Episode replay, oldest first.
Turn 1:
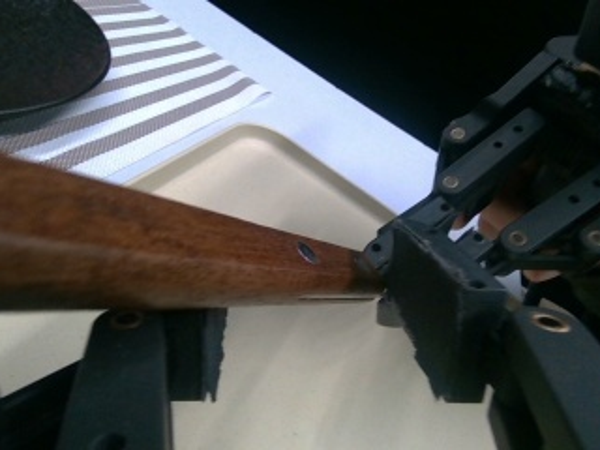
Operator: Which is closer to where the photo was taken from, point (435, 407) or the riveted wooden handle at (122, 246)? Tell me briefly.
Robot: Closer: the riveted wooden handle at (122, 246)
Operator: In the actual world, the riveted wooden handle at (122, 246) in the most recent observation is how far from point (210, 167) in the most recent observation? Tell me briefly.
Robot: I get 8.7 in.
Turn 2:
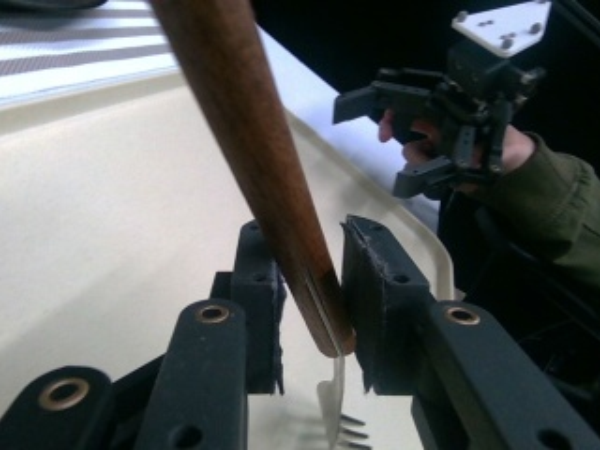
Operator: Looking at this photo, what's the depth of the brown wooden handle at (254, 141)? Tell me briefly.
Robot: It's roughly 2.5 in from the lens.
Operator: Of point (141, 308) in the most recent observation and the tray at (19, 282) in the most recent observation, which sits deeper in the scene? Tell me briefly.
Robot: I'd go with point (141, 308) in the most recent observation.
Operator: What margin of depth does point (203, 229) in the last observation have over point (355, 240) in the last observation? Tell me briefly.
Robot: About 4.7 in further away.
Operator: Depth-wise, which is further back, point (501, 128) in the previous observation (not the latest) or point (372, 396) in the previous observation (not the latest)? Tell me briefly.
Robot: point (372, 396) in the previous observation (not the latest)
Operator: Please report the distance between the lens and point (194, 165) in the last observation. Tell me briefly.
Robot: 9.7 in or so.
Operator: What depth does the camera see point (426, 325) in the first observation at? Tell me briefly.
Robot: 3.4 in or so.
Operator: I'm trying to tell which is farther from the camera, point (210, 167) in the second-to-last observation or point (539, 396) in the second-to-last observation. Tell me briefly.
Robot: Probably point (210, 167) in the second-to-last observation.
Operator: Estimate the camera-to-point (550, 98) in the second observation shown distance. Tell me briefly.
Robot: Roughly 44.6 in from the viewpoint.
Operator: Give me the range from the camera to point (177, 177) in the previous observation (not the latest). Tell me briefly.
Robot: It's about 9.4 in away.
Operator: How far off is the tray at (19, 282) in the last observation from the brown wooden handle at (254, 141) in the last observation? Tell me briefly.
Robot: Looks like 4.9 in.
